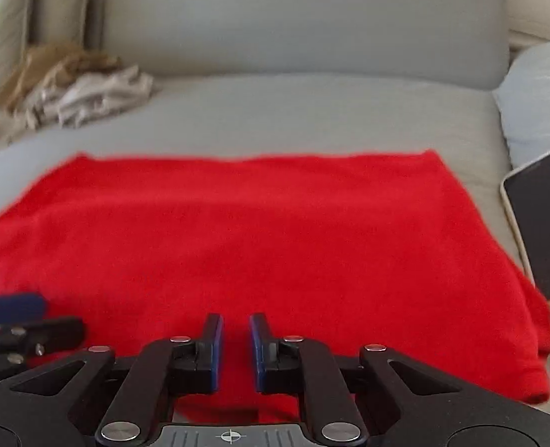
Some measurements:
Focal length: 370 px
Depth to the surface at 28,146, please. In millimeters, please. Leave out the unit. 503
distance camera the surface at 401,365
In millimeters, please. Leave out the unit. 84
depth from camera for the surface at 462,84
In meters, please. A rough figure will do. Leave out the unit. 0.50
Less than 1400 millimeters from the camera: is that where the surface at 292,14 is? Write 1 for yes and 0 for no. 1
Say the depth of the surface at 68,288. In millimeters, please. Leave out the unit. 200
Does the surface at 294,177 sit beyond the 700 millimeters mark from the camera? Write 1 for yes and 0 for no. 0
